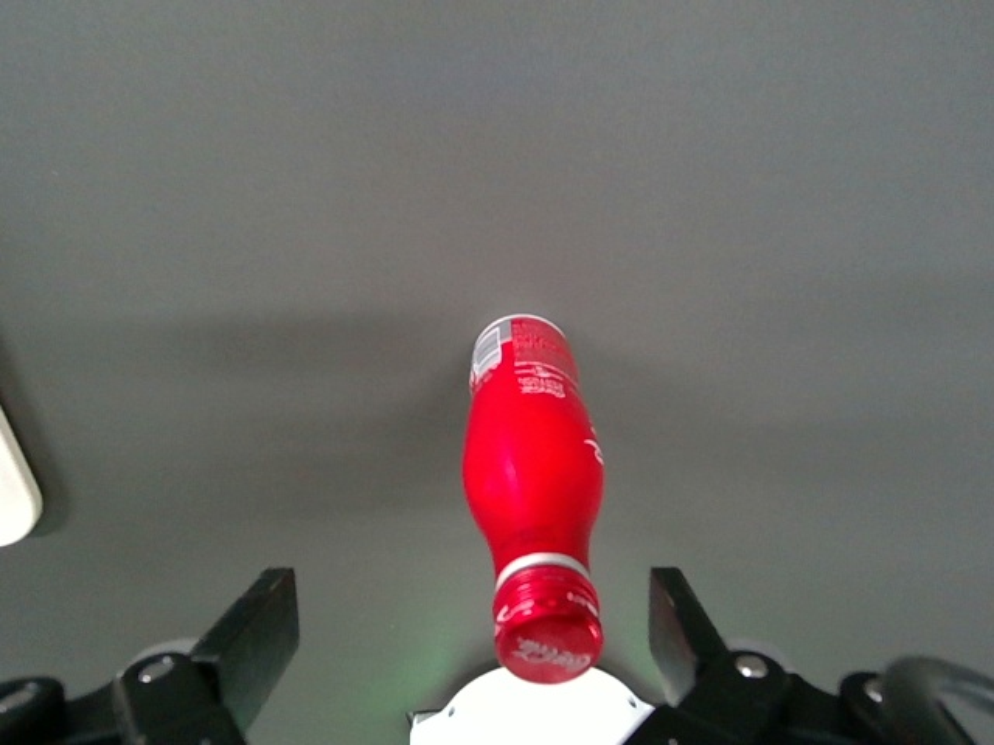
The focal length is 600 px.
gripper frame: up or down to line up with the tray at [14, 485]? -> To aim directly at the tray at [14, 485], the end effector must shift, in its own frame, down.
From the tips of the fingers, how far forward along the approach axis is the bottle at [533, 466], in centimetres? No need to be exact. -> Moving straight along its axis, the tool tip reaches the level of the bottle at [533, 466] after 3 centimetres.
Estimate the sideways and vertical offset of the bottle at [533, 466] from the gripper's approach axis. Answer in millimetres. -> In the gripper's frame, pointing the fingers straight at the bottle at [533, 466] calls for a shift of 18 millimetres right and 21 millimetres up.
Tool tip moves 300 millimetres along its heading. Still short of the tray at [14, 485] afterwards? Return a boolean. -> false
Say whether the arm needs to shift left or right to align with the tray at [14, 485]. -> Relative to the end effector, the tray at [14, 485] falls on the left.
